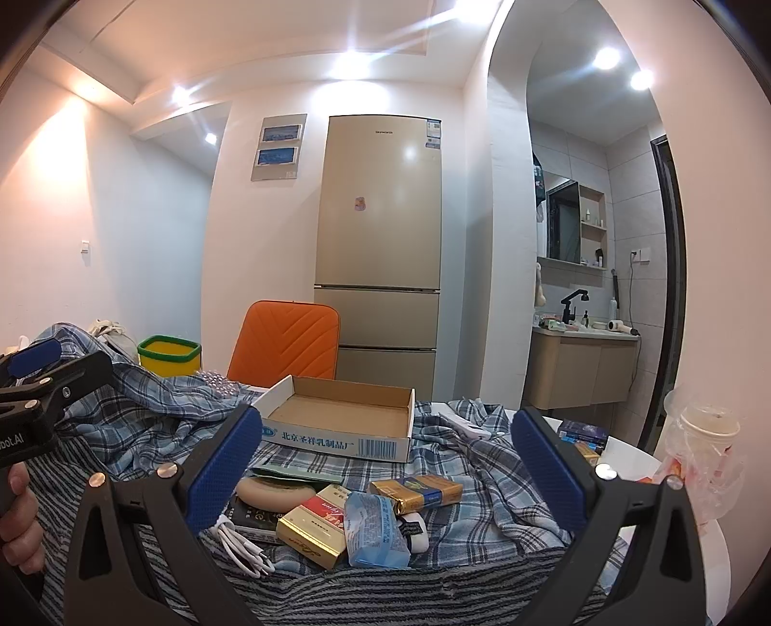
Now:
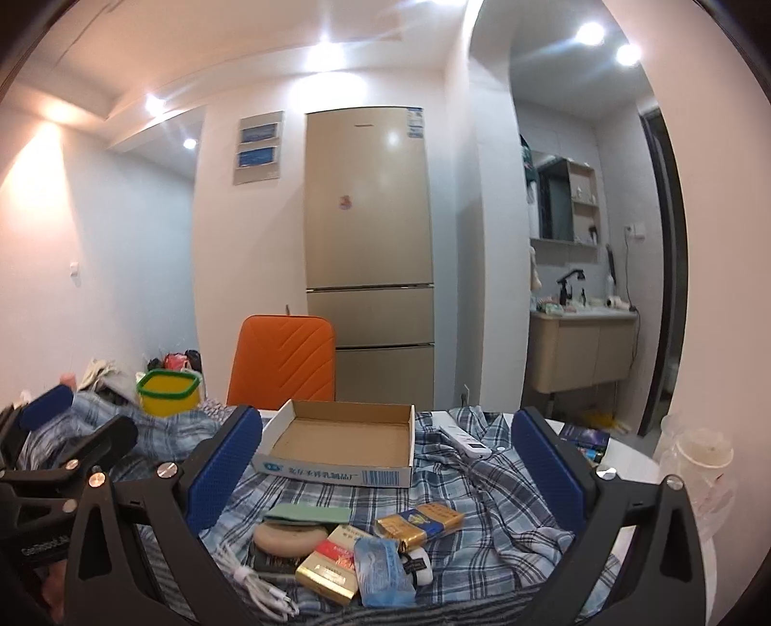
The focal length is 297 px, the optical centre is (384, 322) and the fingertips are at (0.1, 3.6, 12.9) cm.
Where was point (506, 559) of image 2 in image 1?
[508, 532]
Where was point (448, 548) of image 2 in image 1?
[445, 520]
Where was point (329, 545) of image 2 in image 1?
[317, 501]
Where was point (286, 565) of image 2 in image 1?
[268, 519]
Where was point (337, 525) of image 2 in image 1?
[328, 483]
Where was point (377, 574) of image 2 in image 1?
[369, 529]
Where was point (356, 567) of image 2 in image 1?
[345, 525]
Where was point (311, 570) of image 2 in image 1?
[294, 524]
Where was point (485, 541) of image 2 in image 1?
[484, 515]
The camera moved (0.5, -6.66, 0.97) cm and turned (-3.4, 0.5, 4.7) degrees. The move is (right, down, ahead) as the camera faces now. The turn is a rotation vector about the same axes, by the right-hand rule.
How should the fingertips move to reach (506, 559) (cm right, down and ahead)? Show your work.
In image 1: (508, 532)
Lens distortion: too large to triangulate
Estimated depth ≈ 20.9 cm
Right of the camera ≈ 12.4 cm
Down from the camera ≈ 24.1 cm
From the fingertips = (right, down, depth) - fingertips = (12.4, 24.1, 20.9) - (0.1, 3.6, 12.9) = (12.3, 20.5, 8.0) cm
Between the fingers? no
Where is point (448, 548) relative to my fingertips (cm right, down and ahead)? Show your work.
In image 1: (445, 520)
Lens distortion: too large to triangulate
Estimated depth ≈ 24.9 cm
Right of the camera ≈ 7.0 cm
Down from the camera ≈ 24.7 cm
From the fingertips = (right, down, depth) - fingertips = (7.0, 24.7, 24.9) - (0.1, 3.6, 12.9) = (6.9, 21.1, 12.0) cm
Between the fingers? no
